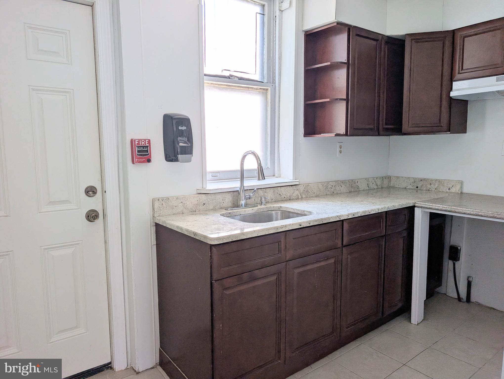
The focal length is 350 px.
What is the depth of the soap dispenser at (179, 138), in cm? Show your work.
Edges: (176, 113), (179, 162)
Physical size ~ 28.3 cm
Size in pixels = sqrt((179 - 176)**2 + (162 - 113)**2) = 49 px
Distance = focal length * physical size / size in pixels = 350 * 28.3 / 49 = 202.1 cm
